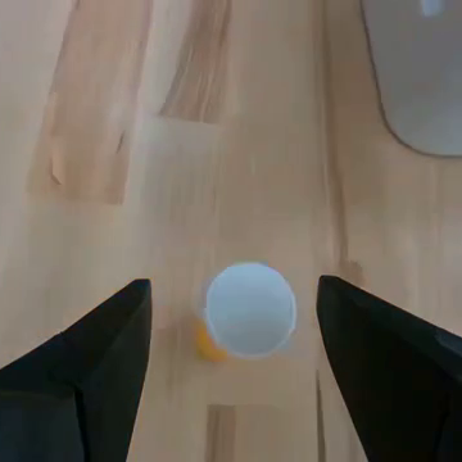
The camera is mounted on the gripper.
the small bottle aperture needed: 26 mm
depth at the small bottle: 117 mm
